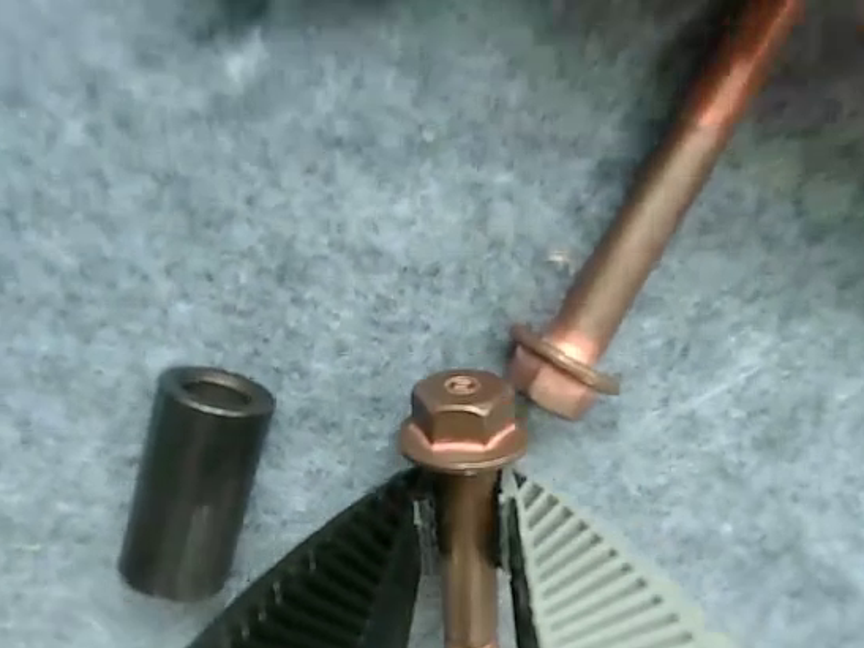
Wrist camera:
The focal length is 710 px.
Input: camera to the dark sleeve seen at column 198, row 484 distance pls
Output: 10.9 centimetres.
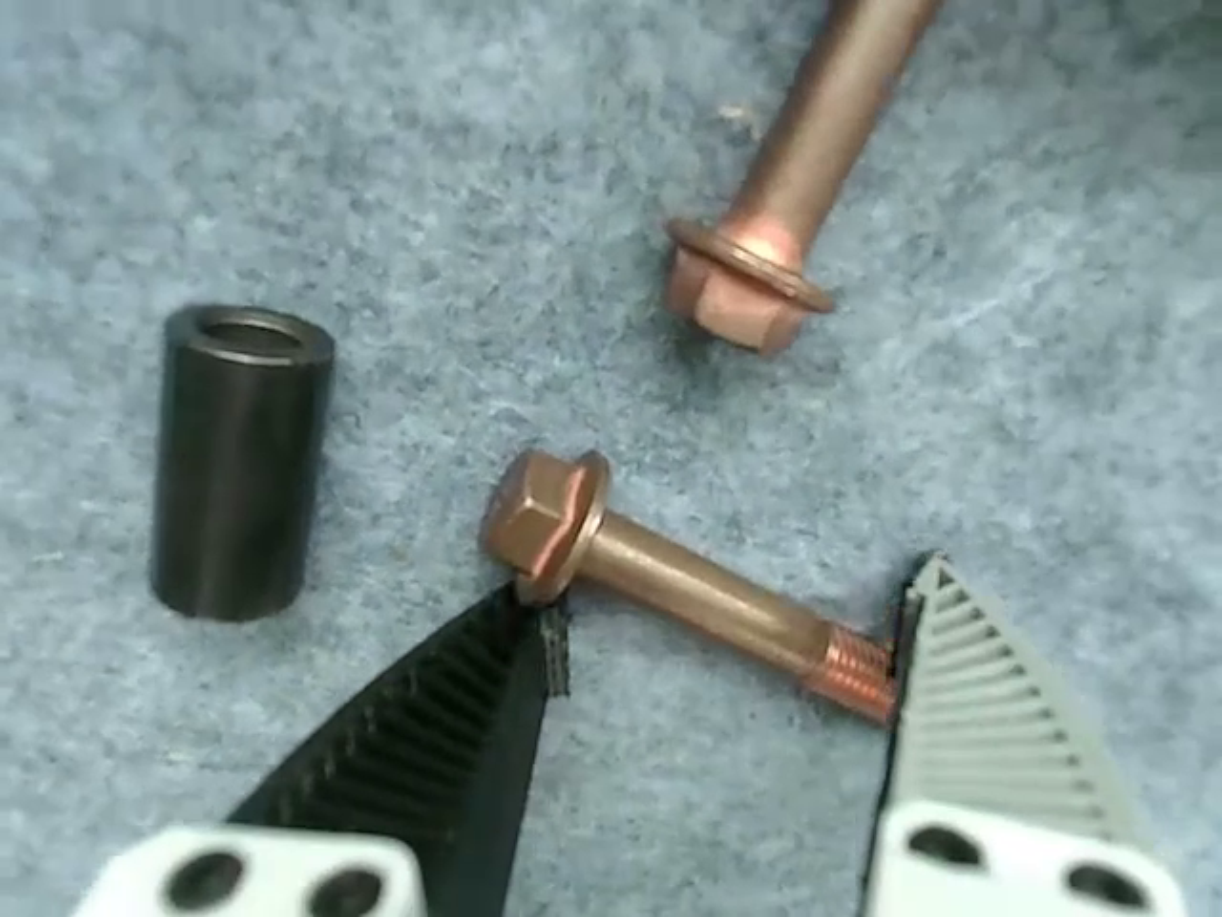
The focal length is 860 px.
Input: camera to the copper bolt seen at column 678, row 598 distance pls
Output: 11.1 centimetres.
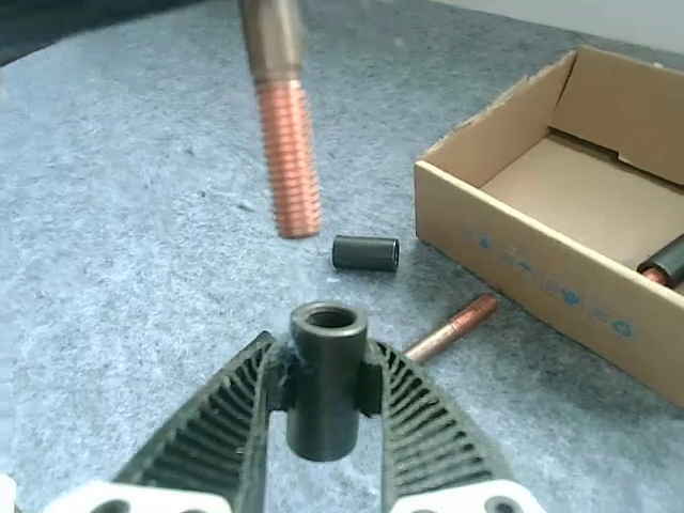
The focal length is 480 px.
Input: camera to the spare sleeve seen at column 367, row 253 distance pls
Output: 25.4 centimetres.
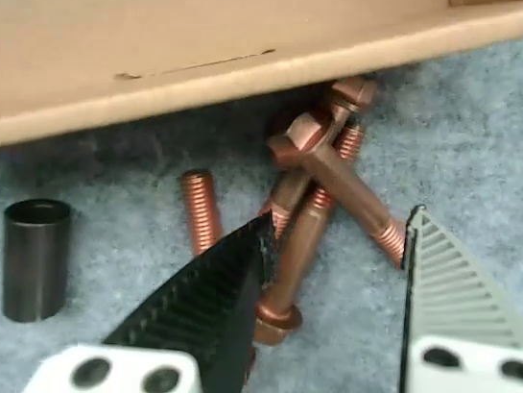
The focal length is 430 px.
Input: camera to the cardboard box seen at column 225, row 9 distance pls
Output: 12.2 centimetres.
